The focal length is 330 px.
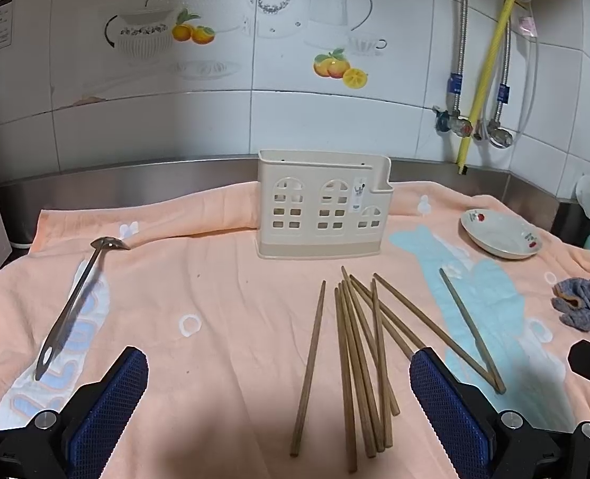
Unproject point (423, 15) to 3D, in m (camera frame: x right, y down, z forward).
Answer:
(0.245, -0.422, 0.470)

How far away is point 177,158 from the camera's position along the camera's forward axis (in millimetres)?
487

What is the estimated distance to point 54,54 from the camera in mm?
341

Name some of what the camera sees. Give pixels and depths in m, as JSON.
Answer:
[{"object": "peach towel", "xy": [197, 287], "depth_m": 0.385}, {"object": "cream utensil holder", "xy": [321, 203], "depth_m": 0.433}, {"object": "metal ladle", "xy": [61, 322], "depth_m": 0.289}, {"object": "small white dish", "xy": [501, 233], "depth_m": 0.592}]

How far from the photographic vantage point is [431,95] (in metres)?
0.558

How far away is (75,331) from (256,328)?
0.211 m

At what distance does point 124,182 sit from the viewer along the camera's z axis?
0.458 m

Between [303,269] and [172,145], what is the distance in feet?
0.934

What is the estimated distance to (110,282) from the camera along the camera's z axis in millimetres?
377

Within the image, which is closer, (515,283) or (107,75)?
(107,75)

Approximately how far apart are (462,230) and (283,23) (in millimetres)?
502

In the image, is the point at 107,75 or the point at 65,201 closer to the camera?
the point at 107,75

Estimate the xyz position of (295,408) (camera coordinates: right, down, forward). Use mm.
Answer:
(1, 145, 254)

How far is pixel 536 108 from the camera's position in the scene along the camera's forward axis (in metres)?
0.568

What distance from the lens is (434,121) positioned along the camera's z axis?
0.589 m

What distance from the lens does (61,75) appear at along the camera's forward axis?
1.190 ft

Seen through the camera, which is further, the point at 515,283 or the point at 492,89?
the point at 492,89

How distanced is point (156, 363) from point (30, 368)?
145 mm
